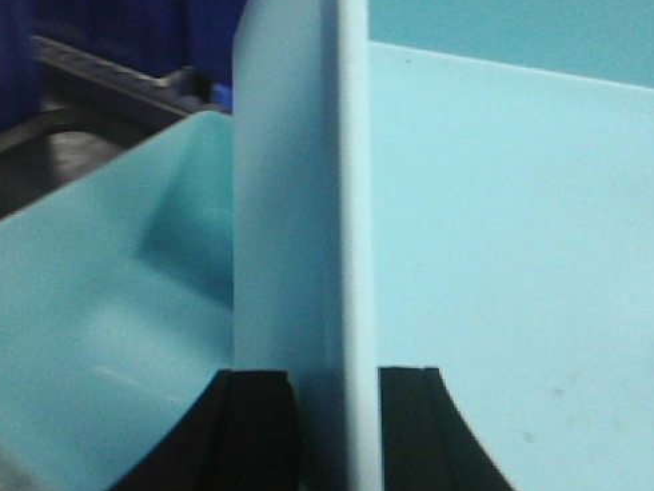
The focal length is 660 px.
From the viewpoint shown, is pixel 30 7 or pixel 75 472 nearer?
pixel 75 472

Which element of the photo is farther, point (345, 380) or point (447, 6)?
point (447, 6)

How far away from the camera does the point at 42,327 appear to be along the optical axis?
47.1 cm

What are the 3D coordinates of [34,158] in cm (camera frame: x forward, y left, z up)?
(71.3, 31.9, 9.5)

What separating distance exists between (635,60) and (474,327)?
12.1cm

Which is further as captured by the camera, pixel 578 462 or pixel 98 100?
pixel 98 100

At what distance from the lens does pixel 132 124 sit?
78.8cm

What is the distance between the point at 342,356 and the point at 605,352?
151 mm

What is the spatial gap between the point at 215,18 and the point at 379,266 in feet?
2.08

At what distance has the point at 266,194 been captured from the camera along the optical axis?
0.17 meters

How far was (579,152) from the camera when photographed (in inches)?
9.38

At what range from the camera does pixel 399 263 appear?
0.22m

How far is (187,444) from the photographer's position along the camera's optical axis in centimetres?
8.7

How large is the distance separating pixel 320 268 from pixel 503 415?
0.364 feet

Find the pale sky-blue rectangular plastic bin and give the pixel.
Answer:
[545, 264]

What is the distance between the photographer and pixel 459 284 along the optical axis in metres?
0.22

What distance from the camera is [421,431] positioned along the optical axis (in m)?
0.09

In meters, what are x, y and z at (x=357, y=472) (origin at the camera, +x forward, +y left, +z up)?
(0.091, -0.004, -0.031)
